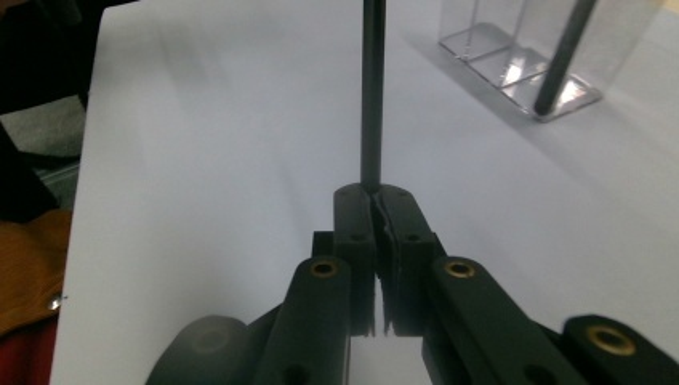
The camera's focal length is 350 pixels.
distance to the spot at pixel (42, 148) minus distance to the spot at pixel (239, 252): 114 cm
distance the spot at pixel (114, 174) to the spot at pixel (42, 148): 148 cm
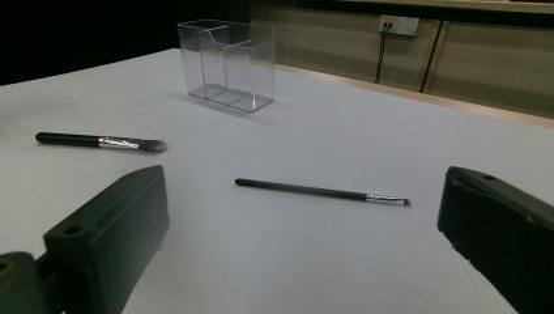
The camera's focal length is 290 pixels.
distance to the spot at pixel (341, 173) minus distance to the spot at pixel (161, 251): 8 cm
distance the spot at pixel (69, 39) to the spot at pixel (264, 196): 89 cm
